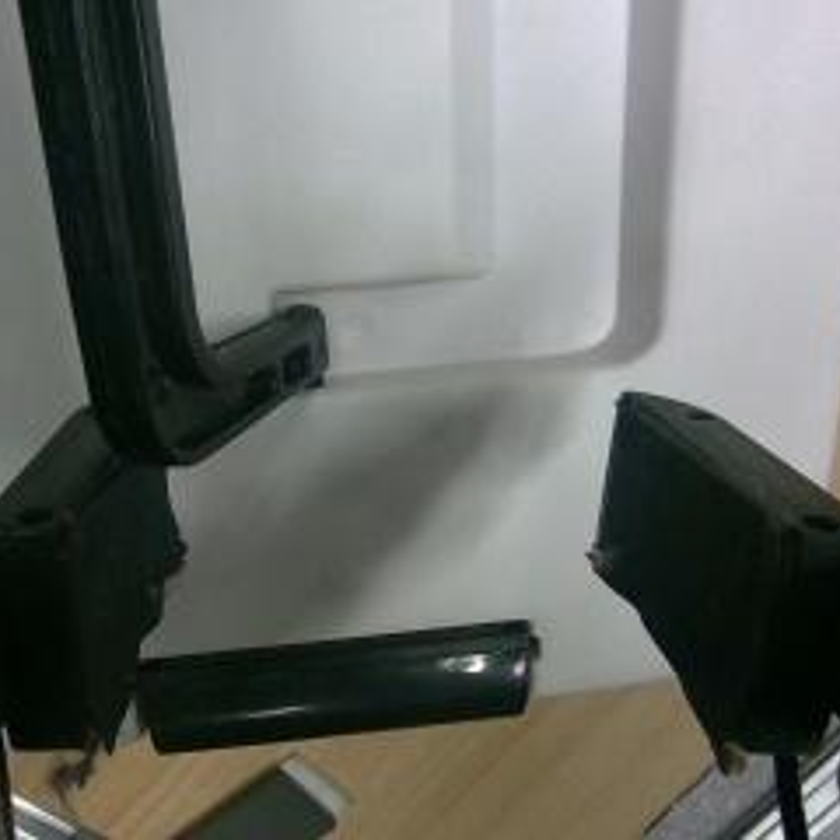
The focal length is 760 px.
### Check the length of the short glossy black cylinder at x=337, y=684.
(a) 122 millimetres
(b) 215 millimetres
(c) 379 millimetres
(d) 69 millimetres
d

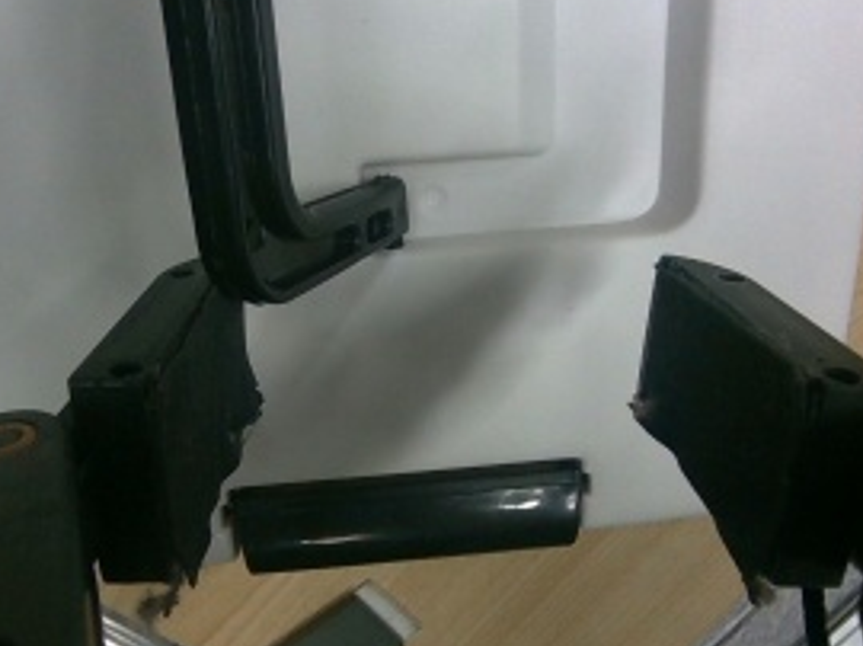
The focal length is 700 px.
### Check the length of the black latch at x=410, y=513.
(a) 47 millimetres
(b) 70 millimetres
b

